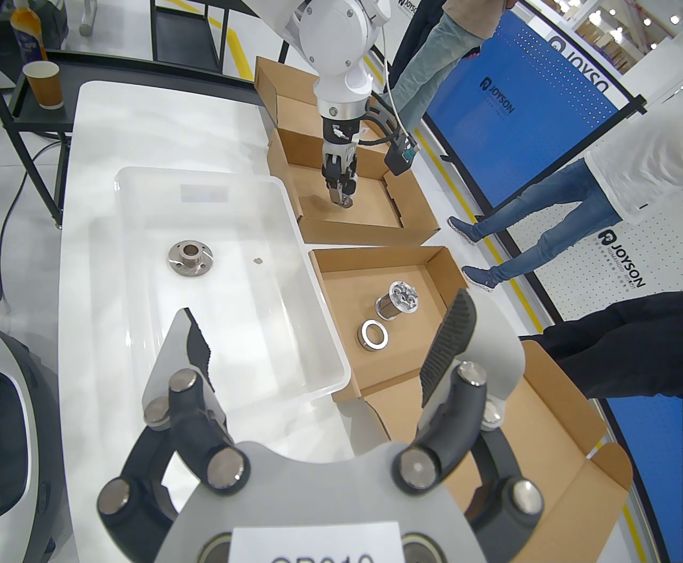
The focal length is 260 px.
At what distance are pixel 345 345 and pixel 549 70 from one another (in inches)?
88.43

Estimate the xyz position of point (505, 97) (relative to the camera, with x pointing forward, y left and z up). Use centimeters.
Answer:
(166.6, -121.5, 129.4)

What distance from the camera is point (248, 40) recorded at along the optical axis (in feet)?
6.053

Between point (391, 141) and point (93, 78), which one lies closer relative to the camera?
point (391, 141)

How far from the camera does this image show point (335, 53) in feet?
0.925

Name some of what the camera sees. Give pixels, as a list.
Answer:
- clear bin (325, 314)

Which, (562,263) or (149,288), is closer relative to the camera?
(149,288)

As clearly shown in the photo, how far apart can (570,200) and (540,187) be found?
0.165 meters

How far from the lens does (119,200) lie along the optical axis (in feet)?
0.856

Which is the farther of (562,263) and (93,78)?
(562,263)

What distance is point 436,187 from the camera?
197.6 cm

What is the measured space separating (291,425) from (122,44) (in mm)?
2228

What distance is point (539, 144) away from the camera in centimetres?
157.5

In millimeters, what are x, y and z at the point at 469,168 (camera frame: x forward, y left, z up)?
(1988, -1098, 906)

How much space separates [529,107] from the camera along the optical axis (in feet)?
5.152

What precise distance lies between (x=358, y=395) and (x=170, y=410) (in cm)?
25.9

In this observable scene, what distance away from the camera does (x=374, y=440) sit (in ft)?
1.120

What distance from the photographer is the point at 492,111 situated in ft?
5.772
